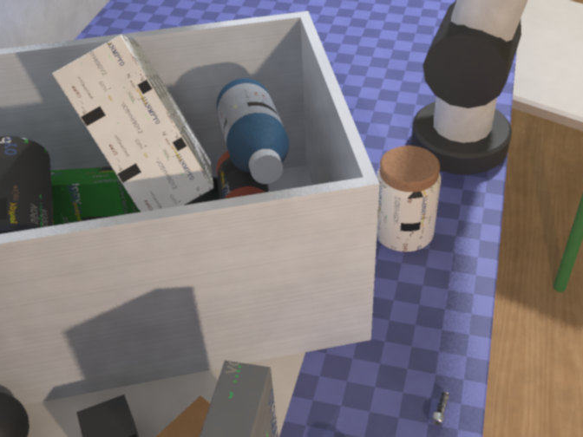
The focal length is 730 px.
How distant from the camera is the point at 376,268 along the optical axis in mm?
835

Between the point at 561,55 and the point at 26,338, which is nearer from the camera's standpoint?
the point at 26,338

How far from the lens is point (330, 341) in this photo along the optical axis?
75.1 cm

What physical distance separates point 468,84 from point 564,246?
3.211ft

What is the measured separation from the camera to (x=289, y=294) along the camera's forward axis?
2.255 ft

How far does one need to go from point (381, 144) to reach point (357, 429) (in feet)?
1.422

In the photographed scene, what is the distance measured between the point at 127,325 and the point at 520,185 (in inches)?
55.52

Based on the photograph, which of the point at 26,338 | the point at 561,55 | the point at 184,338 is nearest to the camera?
the point at 26,338

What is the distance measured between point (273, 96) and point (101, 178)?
9.20 inches

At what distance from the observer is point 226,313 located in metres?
0.689

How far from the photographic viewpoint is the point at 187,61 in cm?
82.7

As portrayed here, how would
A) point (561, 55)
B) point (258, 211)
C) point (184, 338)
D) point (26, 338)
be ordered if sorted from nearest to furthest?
point (258, 211) → point (26, 338) → point (184, 338) → point (561, 55)

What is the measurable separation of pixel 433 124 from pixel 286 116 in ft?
0.671

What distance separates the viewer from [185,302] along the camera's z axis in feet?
2.189

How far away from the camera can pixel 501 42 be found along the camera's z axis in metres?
0.825

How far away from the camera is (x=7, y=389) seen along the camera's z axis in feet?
2.317

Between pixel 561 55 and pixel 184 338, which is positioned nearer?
pixel 184 338

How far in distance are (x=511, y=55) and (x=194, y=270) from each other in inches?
18.32

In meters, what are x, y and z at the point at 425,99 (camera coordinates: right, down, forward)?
(0.197, -0.176, 1.066)

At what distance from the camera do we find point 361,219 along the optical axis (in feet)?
2.086

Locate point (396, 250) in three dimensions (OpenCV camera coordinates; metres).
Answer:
(0.123, 0.037, 0.844)

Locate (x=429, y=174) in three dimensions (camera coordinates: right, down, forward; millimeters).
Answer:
(149, -47, 781)
